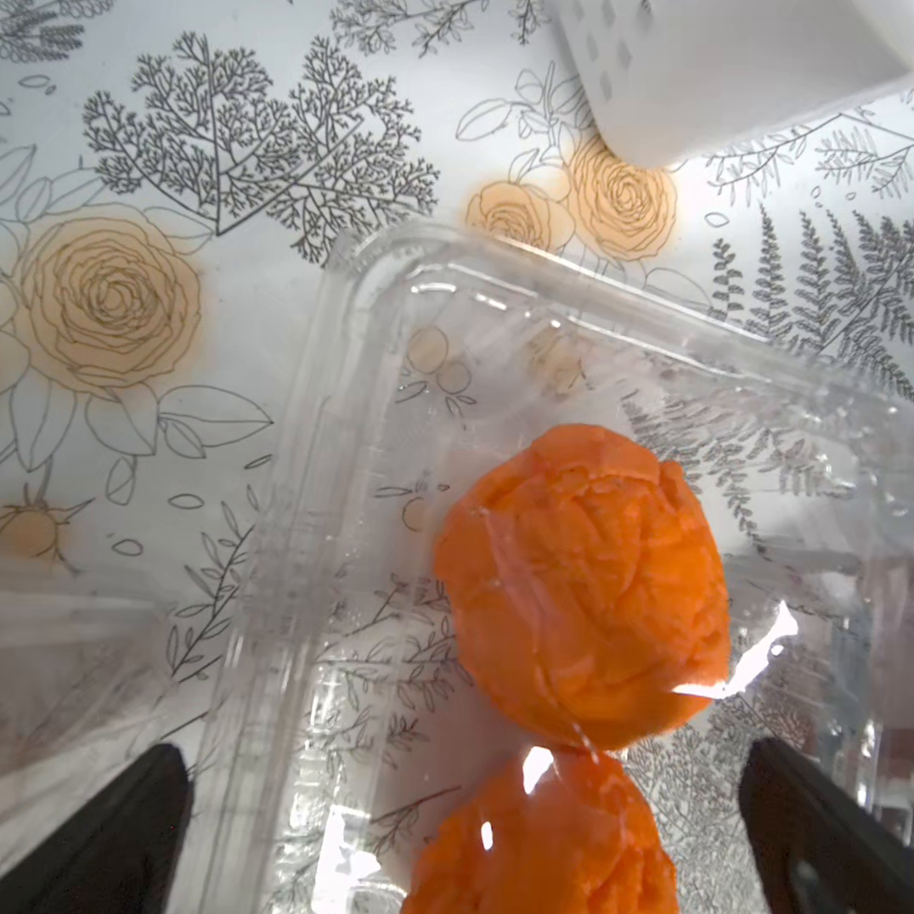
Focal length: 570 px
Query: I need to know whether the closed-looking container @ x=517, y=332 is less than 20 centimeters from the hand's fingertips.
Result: yep
